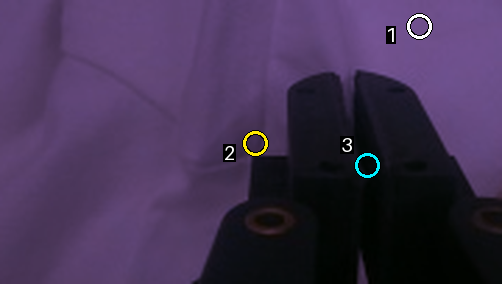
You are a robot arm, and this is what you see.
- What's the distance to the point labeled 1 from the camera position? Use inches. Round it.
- 5 inches.
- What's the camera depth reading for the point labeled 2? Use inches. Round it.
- 5 inches.
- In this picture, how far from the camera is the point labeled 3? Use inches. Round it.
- 3 inches.
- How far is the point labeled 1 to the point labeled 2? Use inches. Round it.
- 2 inches.
